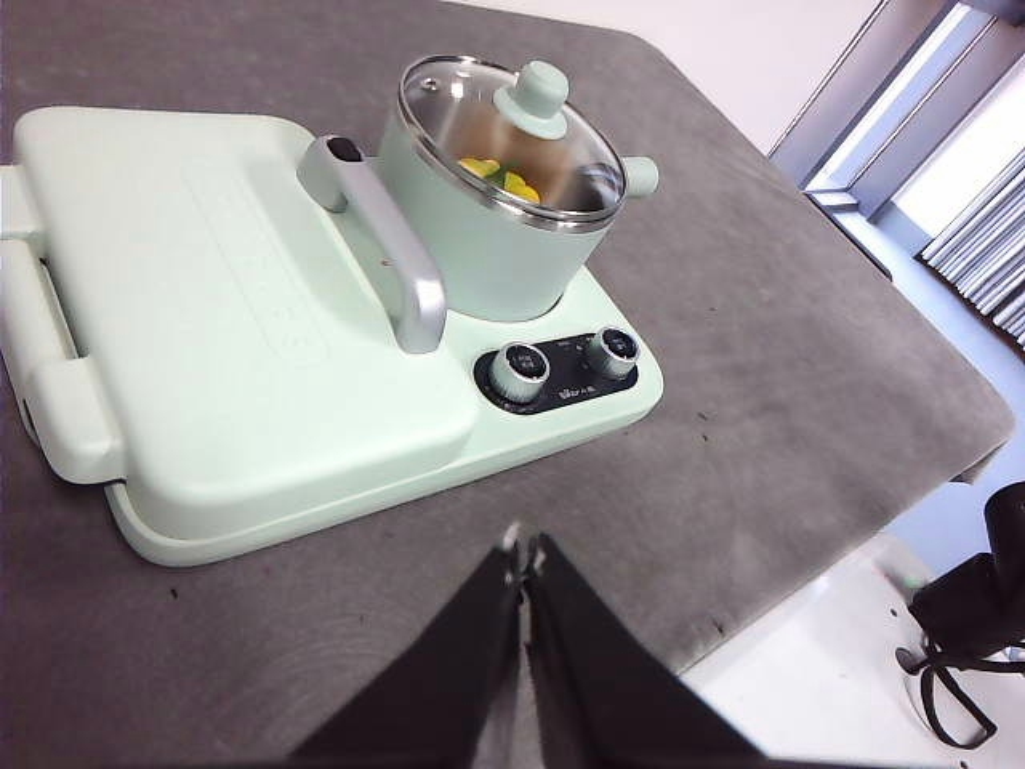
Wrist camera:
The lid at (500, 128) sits 17.4 inches from the camera.
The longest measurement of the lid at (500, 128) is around 5.9 inches.
